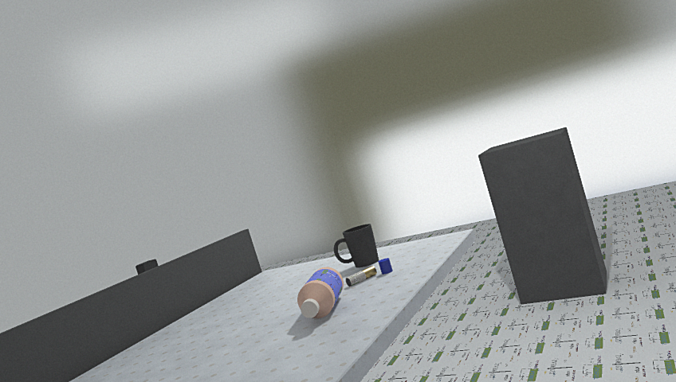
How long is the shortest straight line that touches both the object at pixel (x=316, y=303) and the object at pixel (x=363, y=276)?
5.2 centimetres

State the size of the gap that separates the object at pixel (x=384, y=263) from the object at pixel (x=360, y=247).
10.9 centimetres

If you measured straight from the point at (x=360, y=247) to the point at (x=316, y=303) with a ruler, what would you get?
36.6 centimetres

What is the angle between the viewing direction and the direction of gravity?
87°

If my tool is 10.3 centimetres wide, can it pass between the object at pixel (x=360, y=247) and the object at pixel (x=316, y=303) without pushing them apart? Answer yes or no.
yes

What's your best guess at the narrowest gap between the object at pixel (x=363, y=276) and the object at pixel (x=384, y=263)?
0.8 centimetres

